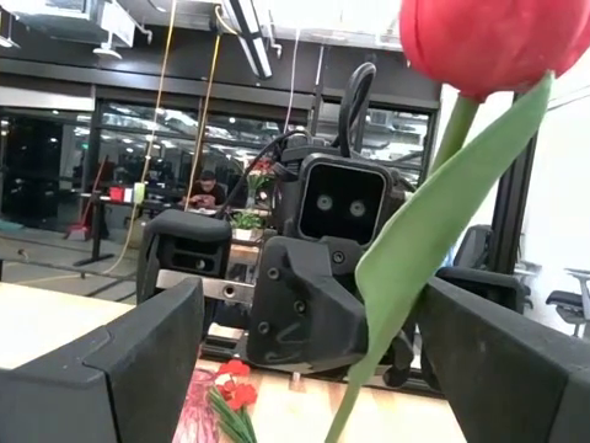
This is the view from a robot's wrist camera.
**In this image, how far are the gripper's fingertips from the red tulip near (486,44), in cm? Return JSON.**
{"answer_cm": 7.0}

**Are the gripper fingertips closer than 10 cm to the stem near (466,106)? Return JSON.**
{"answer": true}

